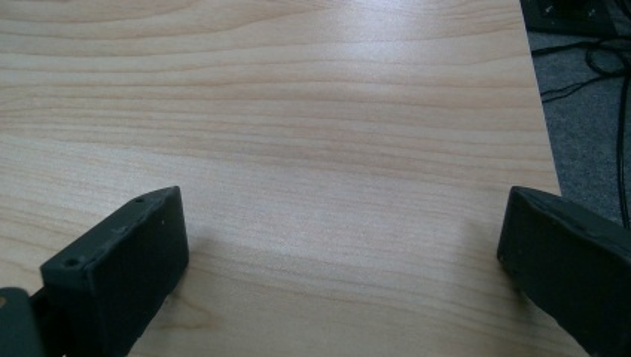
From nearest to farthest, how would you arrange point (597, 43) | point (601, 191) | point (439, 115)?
point (439, 115), point (601, 191), point (597, 43)

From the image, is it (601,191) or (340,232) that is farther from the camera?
(601,191)

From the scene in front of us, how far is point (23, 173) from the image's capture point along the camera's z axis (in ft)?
0.36

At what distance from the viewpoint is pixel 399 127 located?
11.8cm

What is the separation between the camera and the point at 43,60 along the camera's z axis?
134 mm

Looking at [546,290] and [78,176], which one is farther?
[78,176]

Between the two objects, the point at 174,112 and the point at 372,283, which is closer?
the point at 372,283

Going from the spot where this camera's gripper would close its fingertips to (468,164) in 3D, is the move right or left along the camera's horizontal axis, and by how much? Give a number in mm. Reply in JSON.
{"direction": "right", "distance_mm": 44}

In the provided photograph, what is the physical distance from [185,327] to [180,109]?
77 mm

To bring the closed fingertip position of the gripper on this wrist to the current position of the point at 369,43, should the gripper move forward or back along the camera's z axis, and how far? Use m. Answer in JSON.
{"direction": "forward", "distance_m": 0.025}

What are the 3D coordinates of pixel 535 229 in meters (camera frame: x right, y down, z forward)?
(0.049, 0.012, 0.072)

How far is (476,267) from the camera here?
95mm

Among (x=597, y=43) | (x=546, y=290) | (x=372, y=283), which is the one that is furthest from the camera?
(x=597, y=43)

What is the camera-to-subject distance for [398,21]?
144mm

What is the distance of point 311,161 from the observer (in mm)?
112

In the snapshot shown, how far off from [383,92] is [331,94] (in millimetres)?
20

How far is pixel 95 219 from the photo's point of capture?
102mm

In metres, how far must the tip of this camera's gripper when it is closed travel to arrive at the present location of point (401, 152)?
0.03

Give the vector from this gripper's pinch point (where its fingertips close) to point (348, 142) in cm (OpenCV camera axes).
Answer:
(0.3, -1.9, 0.3)

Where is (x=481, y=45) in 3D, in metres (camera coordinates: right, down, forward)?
(0.071, -0.057, 0.137)

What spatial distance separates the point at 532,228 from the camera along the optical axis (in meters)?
0.07

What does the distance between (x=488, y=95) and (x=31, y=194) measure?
166 millimetres

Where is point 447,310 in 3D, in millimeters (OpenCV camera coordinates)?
(37, 37, 90)

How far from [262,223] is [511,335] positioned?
0.08 m

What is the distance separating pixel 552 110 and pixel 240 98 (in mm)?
1142

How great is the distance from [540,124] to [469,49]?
0.04m

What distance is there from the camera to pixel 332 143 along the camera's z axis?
115mm
